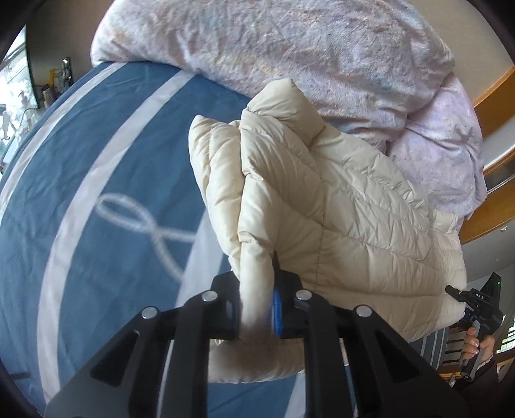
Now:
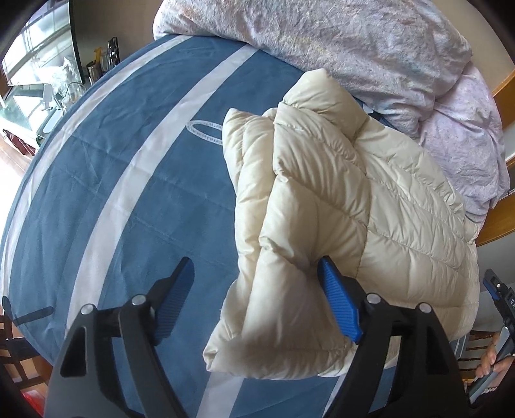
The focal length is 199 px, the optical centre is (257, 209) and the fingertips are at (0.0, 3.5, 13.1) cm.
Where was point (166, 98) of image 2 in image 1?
[78, 165]
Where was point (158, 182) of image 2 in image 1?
[75, 275]
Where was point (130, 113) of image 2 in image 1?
[48, 186]
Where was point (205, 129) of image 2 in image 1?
[113, 208]
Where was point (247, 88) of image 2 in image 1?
[169, 136]
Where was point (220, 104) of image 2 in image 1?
[133, 166]
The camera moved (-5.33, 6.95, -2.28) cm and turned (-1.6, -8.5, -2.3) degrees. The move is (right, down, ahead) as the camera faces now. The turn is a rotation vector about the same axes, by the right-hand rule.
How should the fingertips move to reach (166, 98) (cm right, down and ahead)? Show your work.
Match in image 1: (78, 165)
Lens distortion: too large to triangulate
Depth by eye ≈ 18.5 cm
Right of the camera ≈ -10.5 cm
Down from the camera ≈ -12.7 cm
From the fingertips = (right, down, depth) - fingertips = (-10.5, -12.7, 18.5) - (0.0, 3.5, 13.1) = (-10.5, -16.2, 5.4) cm
Between the fingers? no
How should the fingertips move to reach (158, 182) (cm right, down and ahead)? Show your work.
Match in image 1: (75, 275)
Lens distortion: too large to triangulate
Depth by eye ≈ 15.0 cm
Right of the camera ≈ -8.3 cm
Down from the camera ≈ -2.2 cm
From the fingertips = (right, down, depth) - fingertips = (-8.3, -2.2, 15.0) - (0.0, 3.5, 13.1) = (-8.3, -5.7, 1.9) cm
Between the fingers? no
